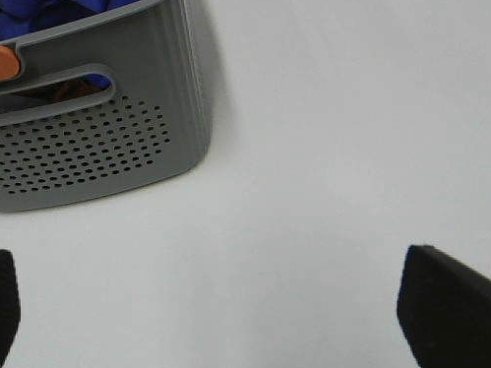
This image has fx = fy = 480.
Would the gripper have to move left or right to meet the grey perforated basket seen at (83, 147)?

left

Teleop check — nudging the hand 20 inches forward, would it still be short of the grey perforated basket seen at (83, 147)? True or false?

false

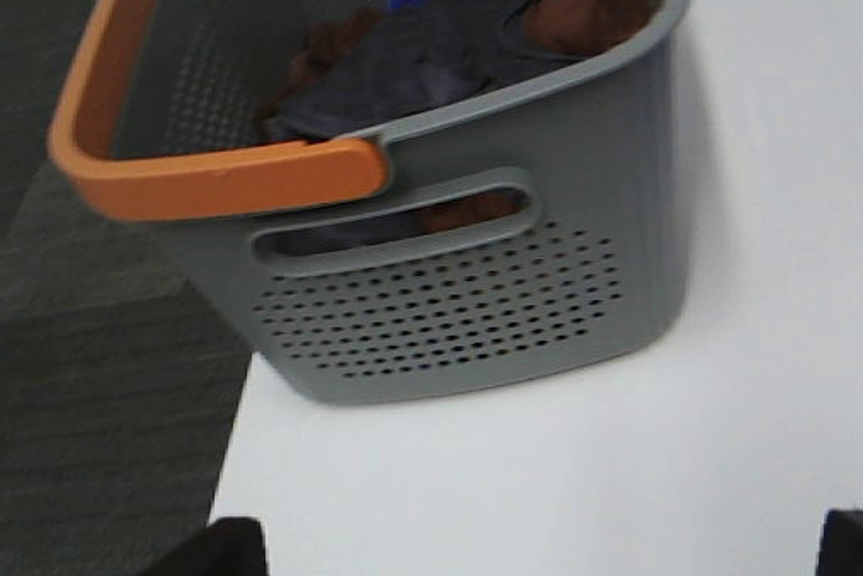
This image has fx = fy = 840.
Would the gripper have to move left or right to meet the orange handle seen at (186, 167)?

left

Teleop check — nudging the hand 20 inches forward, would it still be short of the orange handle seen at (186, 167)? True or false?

false

